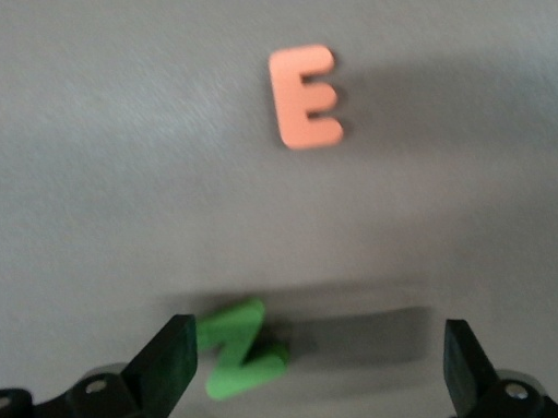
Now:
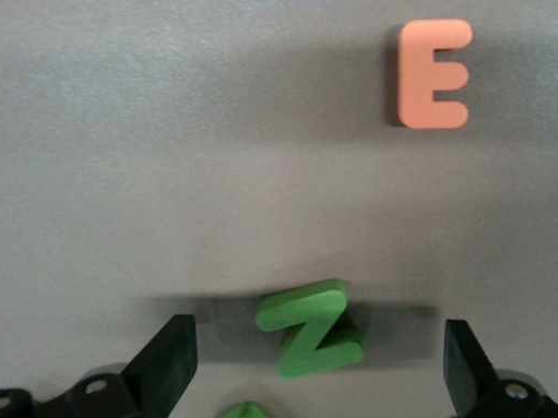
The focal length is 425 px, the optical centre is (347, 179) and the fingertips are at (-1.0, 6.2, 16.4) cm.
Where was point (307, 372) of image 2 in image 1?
[237, 390]
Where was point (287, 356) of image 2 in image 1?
[216, 376]
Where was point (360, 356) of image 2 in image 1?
[283, 371]
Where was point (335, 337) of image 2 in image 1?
[258, 353]
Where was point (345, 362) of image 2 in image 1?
[269, 379]
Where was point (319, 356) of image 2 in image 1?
[244, 374]
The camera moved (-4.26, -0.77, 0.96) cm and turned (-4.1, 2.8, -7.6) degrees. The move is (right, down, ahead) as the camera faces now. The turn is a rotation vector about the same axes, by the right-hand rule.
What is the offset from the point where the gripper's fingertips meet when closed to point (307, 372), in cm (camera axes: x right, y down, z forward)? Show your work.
Match in image 1: (237, 390)
Lens distortion: small
Corrected for the turn = (237, 390) rotated by (4.1, -2.8, 7.6) degrees = (194, 339)
Disparity in x = 194 - 307 = -113 px
Pixels from centre = 194 - 347 = -153 px
Depth = (focal length · move right - pixels from centre · move ahead) / disparity = (425 · (-4.26) - (-153) · 0.96) / (-113) = (-1810.5 - (-146.88)) / (-113) = -1663.62 / (-113) = 14.7 cm
Right of the camera = (x - centre x) · depth / focal length = (307 - 347) · 14.7 / 425 = -1.4 cm
Down from the camera = (y - centre y) · depth / focal length = (372 - 179) · 14.7 / 425 = 6.7 cm
From the fingertips = (right, down, depth) - fingertips = (-1.4, 6.7, 14.7) - (-1.0, 6.2, 16.4) = (-0.4, 0.5, -1.7) cm
Between the fingers? yes
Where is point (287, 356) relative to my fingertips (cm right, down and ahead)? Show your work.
Match in image 1: (216, 376)
Lens distortion: small
Corrected for the turn = (216, 376) rotated by (4.1, -2.8, 7.6) degrees = (174, 323)
Disparity in x = 174 - 287 = -113 px
Pixels from centre = 174 - 347 = -173 px
Depth = (focal length · move right - pixels from centre · move ahead) / disparity = (425 · (-4.26) - (-173) · 0.96) / (-113) = (-1810.5 - (-166.08)) / (-113) = -1644.42 / (-113) = 14.6 cm
Right of the camera = (x - centre x) · depth / focal length = (287 - 347) · 14.6 / 425 = -2.1 cm
Down from the camera = (y - centre y) · depth / focal length = (356 - 179) · 14.6 / 425 = 6.1 cm
From the fingertips = (right, down, depth) - fingertips = (-2.1, 6.1, 14.6) - (-1.0, 6.2, 16.4) = (-1.1, -0.1, -1.8) cm
Between the fingers? yes
